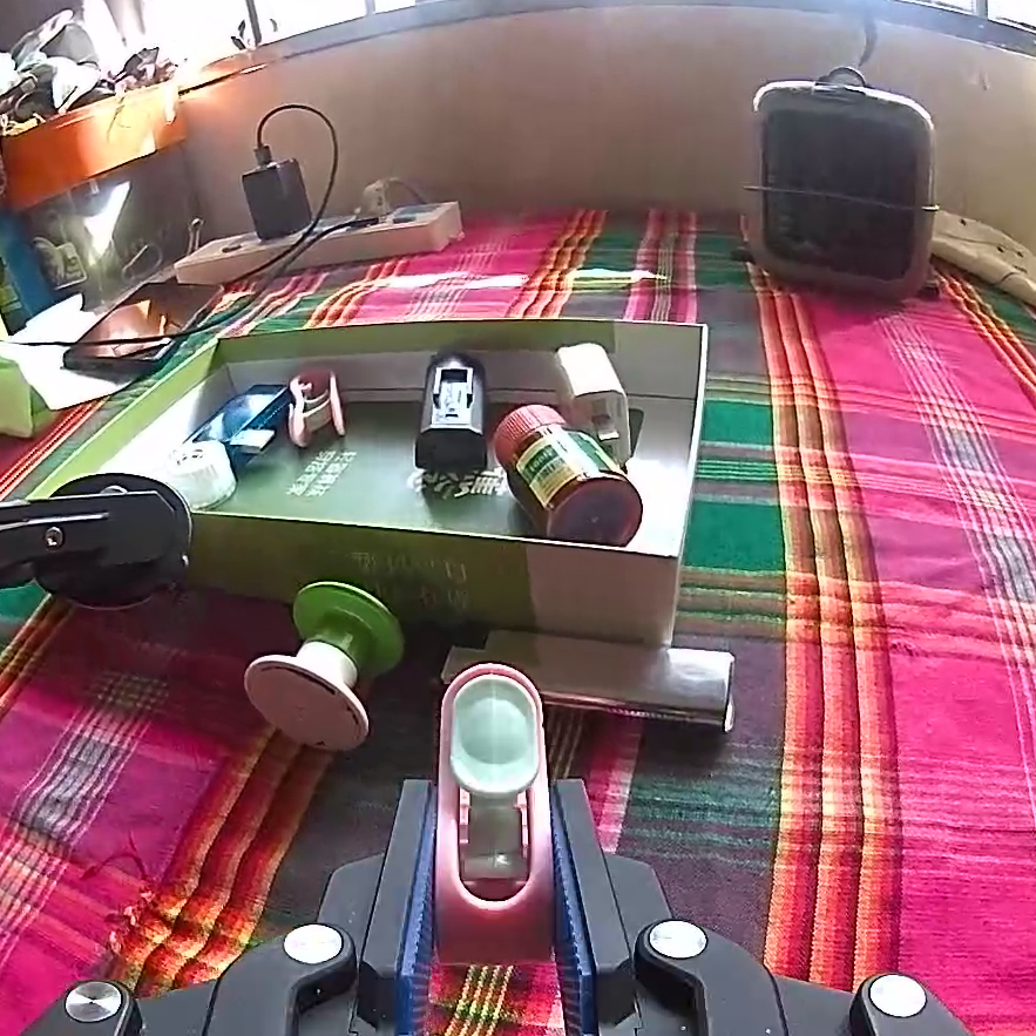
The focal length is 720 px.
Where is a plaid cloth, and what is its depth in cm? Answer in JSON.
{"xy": [1026, 764], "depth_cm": 14.7}
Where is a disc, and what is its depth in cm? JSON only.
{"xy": [87, 583], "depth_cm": 17.3}
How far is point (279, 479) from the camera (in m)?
0.28
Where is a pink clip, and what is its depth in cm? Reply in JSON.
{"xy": [498, 918], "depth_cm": 10.2}
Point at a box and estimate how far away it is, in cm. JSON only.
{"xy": [367, 472], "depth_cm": 27.7}
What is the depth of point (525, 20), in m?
0.47
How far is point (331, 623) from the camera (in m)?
0.19
